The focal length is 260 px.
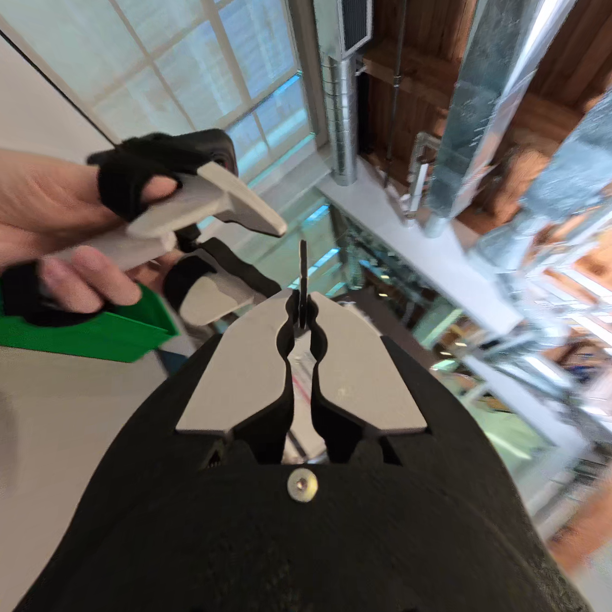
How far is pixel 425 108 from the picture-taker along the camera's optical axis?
2.67m

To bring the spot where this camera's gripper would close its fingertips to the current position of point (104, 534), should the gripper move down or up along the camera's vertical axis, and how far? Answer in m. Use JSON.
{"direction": "down", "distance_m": 0.048}

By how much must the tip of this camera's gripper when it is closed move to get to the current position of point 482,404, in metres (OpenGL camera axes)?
(3.301, -1.848, -4.648)

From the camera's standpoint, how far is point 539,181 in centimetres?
171.3

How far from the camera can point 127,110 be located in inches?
86.61

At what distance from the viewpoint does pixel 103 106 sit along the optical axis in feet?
6.86

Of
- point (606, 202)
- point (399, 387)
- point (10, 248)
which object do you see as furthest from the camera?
point (606, 202)

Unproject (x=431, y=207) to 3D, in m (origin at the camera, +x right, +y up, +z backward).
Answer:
(1.267, 0.990, -2.594)

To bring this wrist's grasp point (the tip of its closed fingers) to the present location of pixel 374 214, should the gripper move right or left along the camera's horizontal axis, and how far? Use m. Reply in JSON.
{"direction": "right", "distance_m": 0.880}

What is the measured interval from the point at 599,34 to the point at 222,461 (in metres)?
2.81

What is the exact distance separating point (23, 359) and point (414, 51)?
3.42m

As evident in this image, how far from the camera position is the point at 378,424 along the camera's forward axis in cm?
6.5

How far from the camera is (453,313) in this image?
3.87m

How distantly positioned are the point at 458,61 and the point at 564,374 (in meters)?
3.23

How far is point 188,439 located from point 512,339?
3456 mm

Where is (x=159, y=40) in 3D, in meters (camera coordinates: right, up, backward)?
(-1.157, 2.103, -2.032)

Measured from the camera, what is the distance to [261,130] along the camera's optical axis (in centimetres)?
306.3

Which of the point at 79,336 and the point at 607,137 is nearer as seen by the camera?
the point at 79,336

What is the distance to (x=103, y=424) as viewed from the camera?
0.36 m

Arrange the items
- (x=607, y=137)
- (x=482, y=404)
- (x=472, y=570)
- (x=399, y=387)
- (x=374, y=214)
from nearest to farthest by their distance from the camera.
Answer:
1. (x=472, y=570)
2. (x=399, y=387)
3. (x=607, y=137)
4. (x=374, y=214)
5. (x=482, y=404)

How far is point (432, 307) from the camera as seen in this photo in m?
4.28

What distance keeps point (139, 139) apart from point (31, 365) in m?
0.37

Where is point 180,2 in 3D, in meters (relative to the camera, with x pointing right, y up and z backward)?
(-0.958, 2.321, -1.961)

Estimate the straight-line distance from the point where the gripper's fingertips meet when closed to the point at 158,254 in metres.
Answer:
0.10

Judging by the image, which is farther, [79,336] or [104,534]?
[79,336]

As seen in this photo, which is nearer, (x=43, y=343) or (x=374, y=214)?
(x=43, y=343)

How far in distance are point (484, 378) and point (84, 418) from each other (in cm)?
426.7
